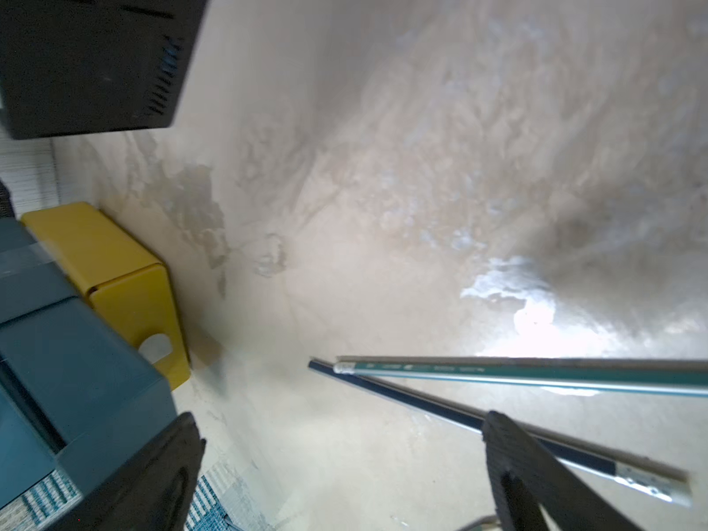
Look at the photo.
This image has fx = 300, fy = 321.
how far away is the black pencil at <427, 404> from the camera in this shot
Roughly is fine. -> 0.17 m
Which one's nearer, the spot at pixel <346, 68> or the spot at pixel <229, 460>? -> The spot at pixel <346, 68>
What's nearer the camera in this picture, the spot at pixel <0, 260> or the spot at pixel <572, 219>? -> The spot at pixel <572, 219>
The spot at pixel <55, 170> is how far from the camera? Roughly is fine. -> 0.52 m
